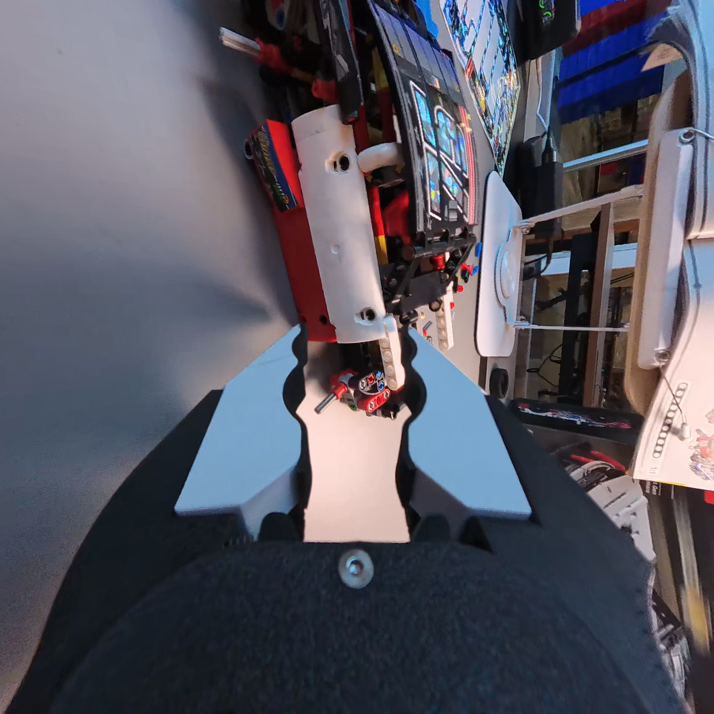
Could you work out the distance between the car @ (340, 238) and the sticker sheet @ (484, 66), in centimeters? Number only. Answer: 36.9
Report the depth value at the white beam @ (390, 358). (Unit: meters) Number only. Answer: 0.151
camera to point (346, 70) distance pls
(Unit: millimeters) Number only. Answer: 107
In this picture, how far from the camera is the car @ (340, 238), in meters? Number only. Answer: 0.130
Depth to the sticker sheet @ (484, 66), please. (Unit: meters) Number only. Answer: 0.334
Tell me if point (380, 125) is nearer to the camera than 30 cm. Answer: yes
